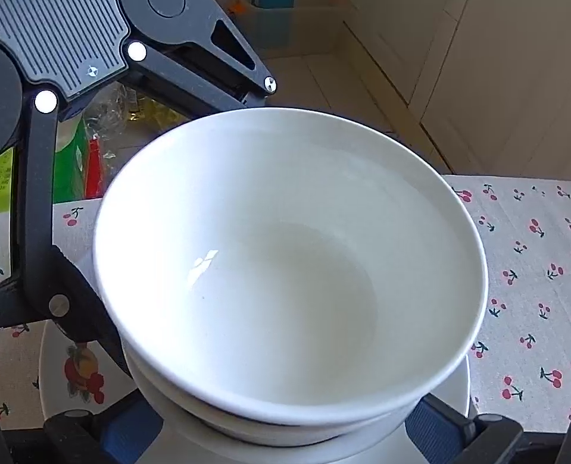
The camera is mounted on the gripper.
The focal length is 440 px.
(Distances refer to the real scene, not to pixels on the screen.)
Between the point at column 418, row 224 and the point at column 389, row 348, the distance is 3.9 cm.
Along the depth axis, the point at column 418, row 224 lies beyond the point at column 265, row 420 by 5.4 cm.
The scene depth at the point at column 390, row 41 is 123.3 cm.
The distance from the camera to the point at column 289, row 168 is 14.9 cm.
